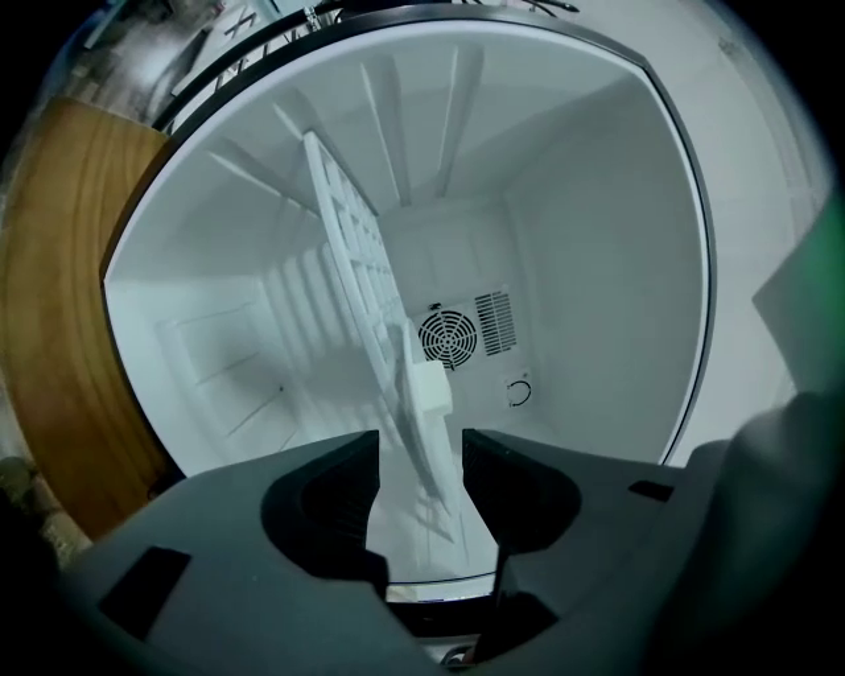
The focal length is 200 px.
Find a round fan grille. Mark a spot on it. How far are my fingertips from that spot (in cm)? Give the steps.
Where the fingertips would meet: pixel (437, 430), depth ≈ 11.0 cm
Round fan grille: pixel (446, 334), depth ≈ 29.0 cm
Forward = object depth - fingertip depth = 29.0 - 11.0 = 18.0 cm
Right of the fingertips ≈ 2.6 cm
Down from the fingertips ≈ -6.0 cm
Straight-line distance = √(forward² + right² + down²) = √(18.0² + 2.6² + (-6.0)²) = 19.2 cm
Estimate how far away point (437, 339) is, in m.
0.292
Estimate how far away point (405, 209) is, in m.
0.248
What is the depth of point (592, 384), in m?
0.195
